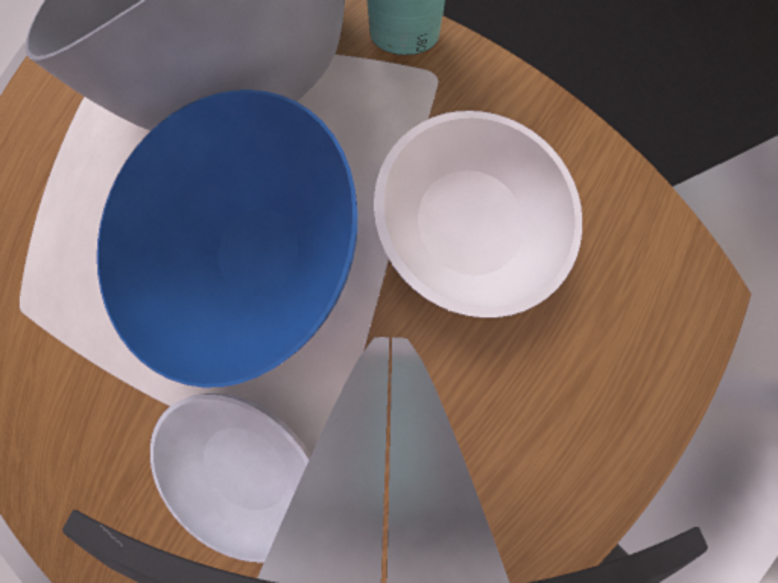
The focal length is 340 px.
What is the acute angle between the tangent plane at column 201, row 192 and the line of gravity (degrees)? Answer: approximately 42°
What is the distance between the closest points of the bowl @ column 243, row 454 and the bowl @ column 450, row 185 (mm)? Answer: approximately 101 mm
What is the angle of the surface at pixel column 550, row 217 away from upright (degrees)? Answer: approximately 36°
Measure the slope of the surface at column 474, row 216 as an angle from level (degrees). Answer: approximately 0°
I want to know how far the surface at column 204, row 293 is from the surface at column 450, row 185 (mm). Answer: approximately 165 mm
